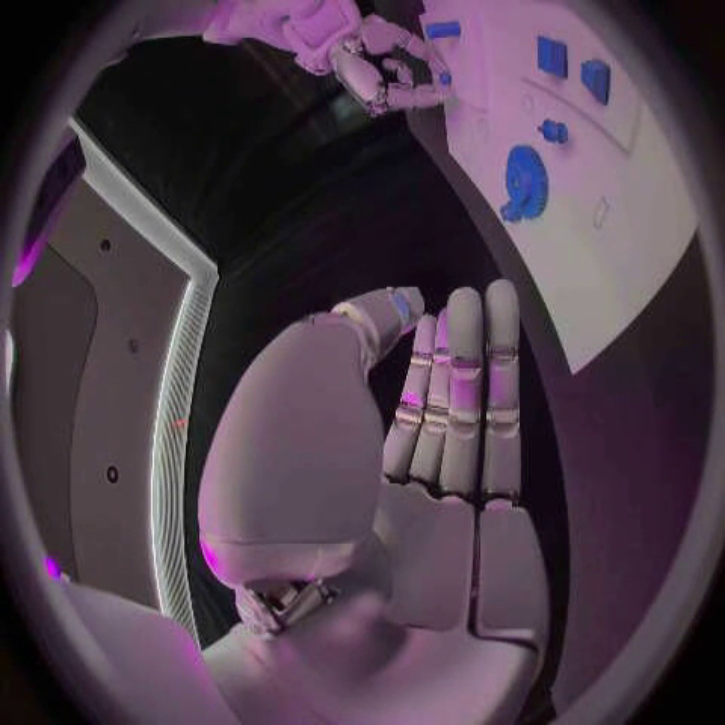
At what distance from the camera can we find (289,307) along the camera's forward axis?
97.8 cm

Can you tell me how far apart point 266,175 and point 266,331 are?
85.0 centimetres

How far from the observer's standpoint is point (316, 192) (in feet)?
3.687

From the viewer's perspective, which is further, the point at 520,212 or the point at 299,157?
the point at 299,157

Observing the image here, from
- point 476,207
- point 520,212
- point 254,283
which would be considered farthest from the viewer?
point 254,283

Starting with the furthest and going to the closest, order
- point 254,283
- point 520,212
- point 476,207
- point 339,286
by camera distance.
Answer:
point 254,283 > point 339,286 > point 476,207 > point 520,212

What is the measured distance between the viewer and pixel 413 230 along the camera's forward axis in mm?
793

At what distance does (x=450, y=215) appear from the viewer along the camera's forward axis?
2.344 ft

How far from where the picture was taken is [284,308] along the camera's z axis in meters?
0.991

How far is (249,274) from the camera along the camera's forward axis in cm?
121.9

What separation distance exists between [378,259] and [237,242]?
1.303 metres

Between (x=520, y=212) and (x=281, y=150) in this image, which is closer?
(x=520, y=212)

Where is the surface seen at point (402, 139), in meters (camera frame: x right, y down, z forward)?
(0.231, -1.075, 0.933)

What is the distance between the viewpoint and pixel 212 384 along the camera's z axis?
1155mm

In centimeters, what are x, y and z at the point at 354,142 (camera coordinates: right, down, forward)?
(-5.8, -104.3, 93.8)

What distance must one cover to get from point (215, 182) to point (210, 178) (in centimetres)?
3.9

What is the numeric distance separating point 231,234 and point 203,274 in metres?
0.373

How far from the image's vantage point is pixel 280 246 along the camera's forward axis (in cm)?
113.9

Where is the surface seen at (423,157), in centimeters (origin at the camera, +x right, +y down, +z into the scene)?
(31.7, -87.5, 85.0)

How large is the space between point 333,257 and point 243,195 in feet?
2.901

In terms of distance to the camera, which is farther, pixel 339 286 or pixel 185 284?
pixel 185 284

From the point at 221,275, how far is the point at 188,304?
35.7 centimetres

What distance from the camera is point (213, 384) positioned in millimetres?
1146
